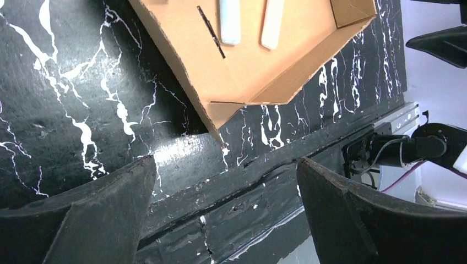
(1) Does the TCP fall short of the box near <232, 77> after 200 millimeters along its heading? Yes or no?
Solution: no
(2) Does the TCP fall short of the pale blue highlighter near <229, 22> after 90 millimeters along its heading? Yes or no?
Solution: yes
